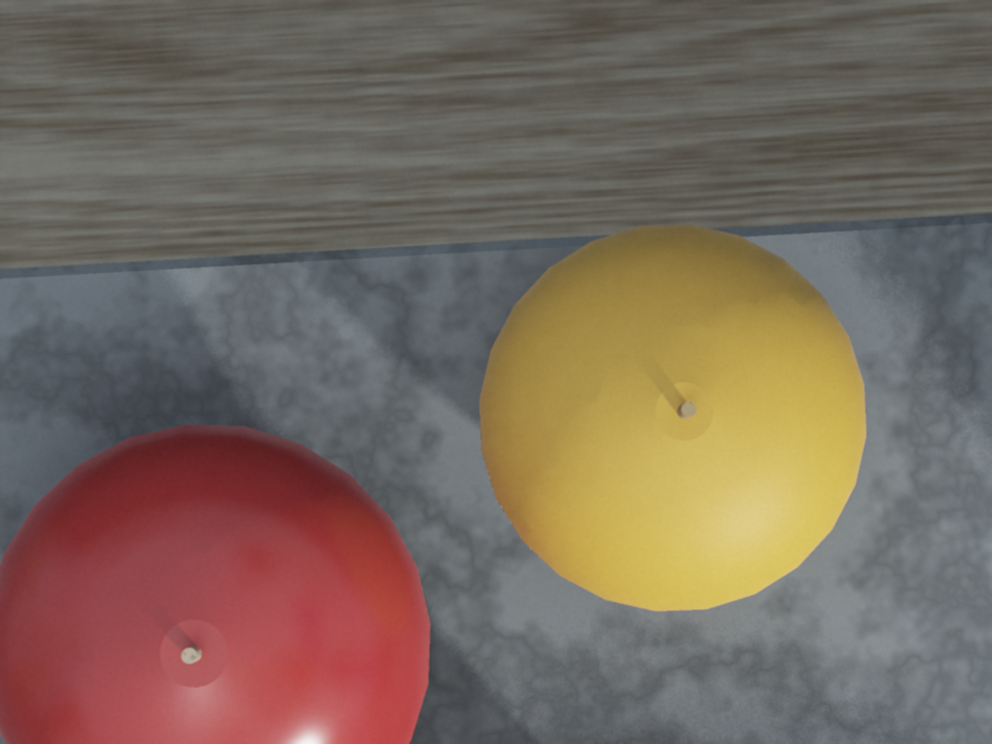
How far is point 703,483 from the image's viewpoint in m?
0.556

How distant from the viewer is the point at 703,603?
22.66 inches

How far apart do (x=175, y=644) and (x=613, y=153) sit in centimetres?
71.8

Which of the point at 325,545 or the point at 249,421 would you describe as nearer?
the point at 325,545

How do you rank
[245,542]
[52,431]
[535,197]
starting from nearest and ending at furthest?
1. [245,542]
2. [52,431]
3. [535,197]

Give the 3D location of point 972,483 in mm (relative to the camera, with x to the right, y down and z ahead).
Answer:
(88, 21, 617)

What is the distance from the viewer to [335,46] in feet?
4.079

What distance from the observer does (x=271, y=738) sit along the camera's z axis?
21.49 inches

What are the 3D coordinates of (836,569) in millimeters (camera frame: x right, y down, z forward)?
(63, 36, 616)

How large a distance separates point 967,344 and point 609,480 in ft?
0.311

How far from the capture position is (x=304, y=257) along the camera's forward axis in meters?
0.618

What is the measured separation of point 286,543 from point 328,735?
0.106ft

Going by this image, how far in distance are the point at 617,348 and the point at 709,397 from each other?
0.017 m

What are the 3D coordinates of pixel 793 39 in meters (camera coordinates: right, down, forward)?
(0.111, -0.124, 1.246)

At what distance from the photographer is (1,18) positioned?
124.2cm

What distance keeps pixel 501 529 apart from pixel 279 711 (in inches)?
3.29

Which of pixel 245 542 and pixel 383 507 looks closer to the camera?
pixel 245 542

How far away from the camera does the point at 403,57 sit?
1.244 meters

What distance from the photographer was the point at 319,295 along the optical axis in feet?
2.024

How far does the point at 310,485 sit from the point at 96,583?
0.040 metres

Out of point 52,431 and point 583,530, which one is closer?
point 583,530

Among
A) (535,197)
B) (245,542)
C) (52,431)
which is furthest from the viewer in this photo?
(535,197)

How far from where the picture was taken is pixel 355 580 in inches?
21.82
